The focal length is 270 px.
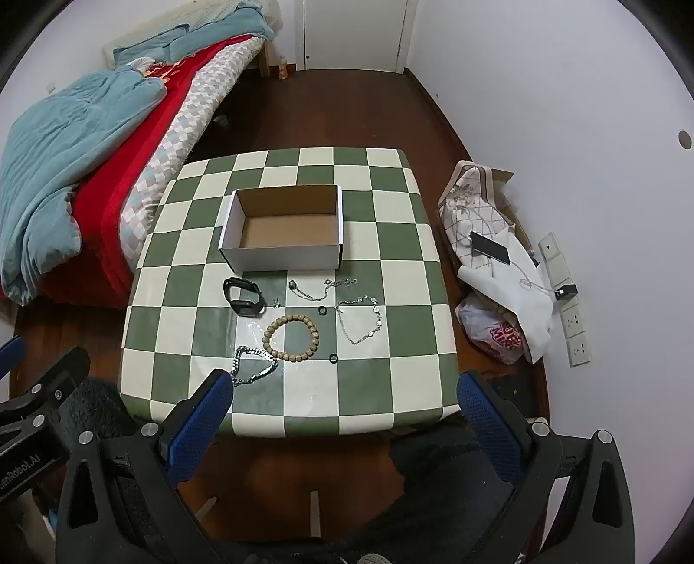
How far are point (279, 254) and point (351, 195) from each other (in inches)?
7.99

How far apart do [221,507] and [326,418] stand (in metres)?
0.66

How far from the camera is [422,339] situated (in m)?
0.38

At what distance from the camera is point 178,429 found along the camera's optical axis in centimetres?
6.3

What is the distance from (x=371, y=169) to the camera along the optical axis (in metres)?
0.52

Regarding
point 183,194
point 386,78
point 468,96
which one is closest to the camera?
point 183,194

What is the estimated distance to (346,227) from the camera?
0.45 meters

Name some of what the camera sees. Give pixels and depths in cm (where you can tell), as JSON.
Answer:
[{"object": "green-and-cream checked table", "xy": [182, 304], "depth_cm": 38.0}, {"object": "phone", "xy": [490, 247], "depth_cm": 74.1}, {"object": "wooden bead bracelet", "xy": [292, 337]}, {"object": "thick silver chain", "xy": [254, 365]}, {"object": "black smart band", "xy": [244, 296]}]

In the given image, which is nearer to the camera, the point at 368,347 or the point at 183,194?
the point at 368,347

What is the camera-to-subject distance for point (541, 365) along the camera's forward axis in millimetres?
726

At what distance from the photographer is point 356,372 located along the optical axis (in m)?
0.36

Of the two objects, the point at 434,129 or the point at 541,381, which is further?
the point at 434,129

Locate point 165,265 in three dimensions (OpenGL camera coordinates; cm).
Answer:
(-32.4, 5.4, -40.5)

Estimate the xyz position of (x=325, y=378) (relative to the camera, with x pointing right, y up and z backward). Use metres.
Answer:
(-0.026, -0.113, -0.352)

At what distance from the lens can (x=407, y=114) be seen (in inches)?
54.31

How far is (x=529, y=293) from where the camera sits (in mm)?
632

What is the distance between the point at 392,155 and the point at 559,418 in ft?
3.09

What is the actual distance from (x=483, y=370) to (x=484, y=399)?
2.781 ft
